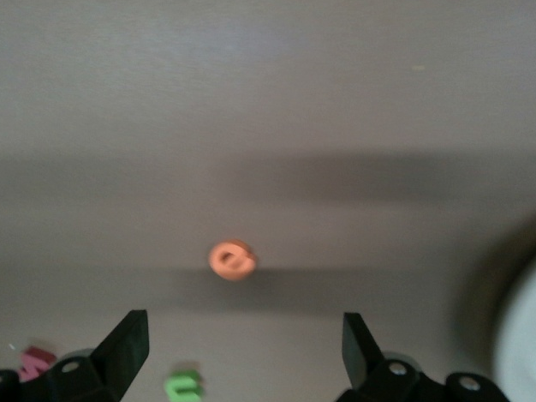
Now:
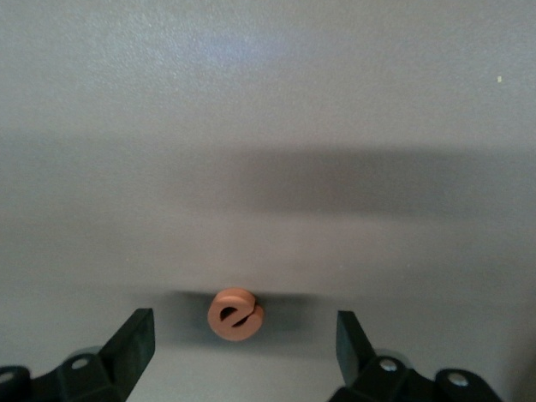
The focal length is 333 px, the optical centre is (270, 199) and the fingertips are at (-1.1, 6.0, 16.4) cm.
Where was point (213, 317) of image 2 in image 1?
[214, 259]
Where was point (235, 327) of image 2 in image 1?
[234, 269]
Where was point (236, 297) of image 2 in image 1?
[235, 246]
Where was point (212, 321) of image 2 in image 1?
[213, 262]
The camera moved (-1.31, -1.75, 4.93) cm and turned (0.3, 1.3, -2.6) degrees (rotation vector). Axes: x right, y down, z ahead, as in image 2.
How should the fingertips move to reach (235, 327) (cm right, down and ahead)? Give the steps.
In image 1: (234, 269)
Lens distortion: small
Corrected for the turn = (234, 269) rotated by (-0.3, -1.3, 2.6) degrees = (223, 269)
Shift in y = 269 − 327 = -58 px
Pixels from centre = 269 − 199 = 70 px
Depth = (focal length × move down − pixels from centre × move ahead) ÷ shift = (333 × (-1.75) − 70 × 4.93) ÷ (-58) = (-582.75 − 345.1) ÷ (-58) = -927.85 ÷ (-58) = 16.0 cm
Right of the camera = (x − centre x) × depth ÷ focal length = (235 − 270) × 16.0 ÷ 333 = -1.7 cm
Down from the camera = (y − centre y) × depth ÷ focal length = (327 − 199) × 16.0 ÷ 333 = 6.2 cm
From the fingertips = (right, down, depth) − fingertips = (-1.7, 6.2, 16.0) − (-1.1, 6.0, 16.4) = (-0.6, 0.2, -0.4) cm
Is that point where the fingertips would close? yes
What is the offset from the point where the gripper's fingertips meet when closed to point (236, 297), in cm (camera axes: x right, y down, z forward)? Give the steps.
In image 1: (235, 246)
Lens distortion: small
Corrected for the turn = (235, 246) rotated by (-0.3, -1.3, 2.6) degrees = (225, 246)
Shift in y = 246 − 297 = -51 px
Pixels from centre = 246 − 199 = 47 px
Depth = (focal length × move down − pixels from centre × move ahead) ÷ shift = (333 × (-1.75) − 47 × 4.93) ÷ (-51) = (-582.75 − 231.71) ÷ (-51) = -814.46 ÷ (-51) = 16.0 cm
Right of the camera = (x − centre x) × depth ÷ focal length = (236 − 270) × 16.0 ÷ 333 = -1.6 cm
Down from the camera = (y − centre y) × depth ÷ focal length = (297 − 199) × 16.0 ÷ 333 = 4.7 cm
From the fingertips = (right, down, depth) − fingertips = (-1.6, 4.7, 16.0) − (-1.1, 6.0, 16.4) = (-0.5, -1.3, -0.4) cm
Is that point where the fingertips would close? maybe
